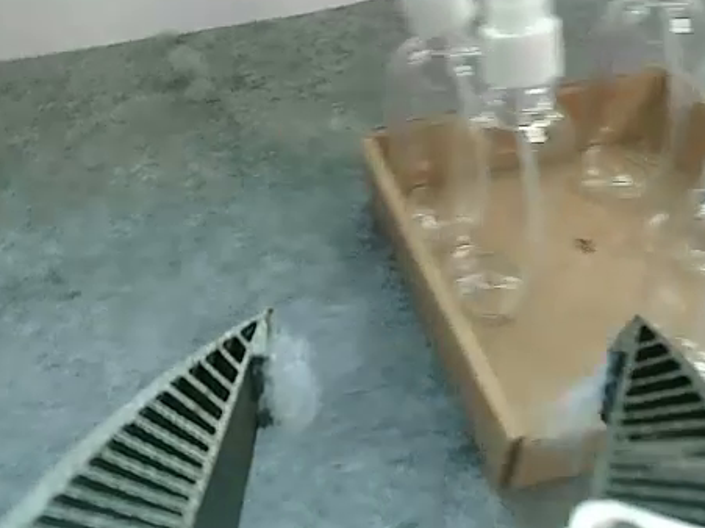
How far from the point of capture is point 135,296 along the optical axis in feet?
1.019

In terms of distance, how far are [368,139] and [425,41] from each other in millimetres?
66

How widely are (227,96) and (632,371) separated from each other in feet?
1.083

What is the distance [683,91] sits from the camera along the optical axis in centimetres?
29.4

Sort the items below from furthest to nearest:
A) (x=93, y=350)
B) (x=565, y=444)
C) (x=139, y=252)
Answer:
(x=139, y=252)
(x=93, y=350)
(x=565, y=444)

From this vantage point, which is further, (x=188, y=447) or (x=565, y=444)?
(x=565, y=444)

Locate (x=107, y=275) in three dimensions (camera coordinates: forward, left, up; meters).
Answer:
(0.318, 0.113, -0.005)

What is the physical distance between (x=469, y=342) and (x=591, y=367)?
0.220 feet

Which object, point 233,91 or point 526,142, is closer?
point 526,142

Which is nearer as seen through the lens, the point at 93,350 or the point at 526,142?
the point at 526,142

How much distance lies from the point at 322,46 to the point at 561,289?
21.6 cm

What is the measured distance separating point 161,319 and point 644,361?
0.750ft

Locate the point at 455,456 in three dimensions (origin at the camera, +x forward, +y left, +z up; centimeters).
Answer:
(26.2, -3.7, -6.9)

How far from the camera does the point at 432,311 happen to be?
0.889 ft

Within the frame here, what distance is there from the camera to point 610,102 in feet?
1.072

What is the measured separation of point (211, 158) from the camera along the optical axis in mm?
366

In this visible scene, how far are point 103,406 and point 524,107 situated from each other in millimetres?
193

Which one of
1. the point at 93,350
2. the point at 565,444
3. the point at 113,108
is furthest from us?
the point at 113,108

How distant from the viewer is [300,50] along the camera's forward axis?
0.426m

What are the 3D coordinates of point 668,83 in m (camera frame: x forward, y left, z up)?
(0.302, -0.131, 0.076)

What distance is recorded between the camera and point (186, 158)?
0.367 meters

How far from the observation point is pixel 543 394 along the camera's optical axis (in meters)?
0.276

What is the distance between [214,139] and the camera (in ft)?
1.234
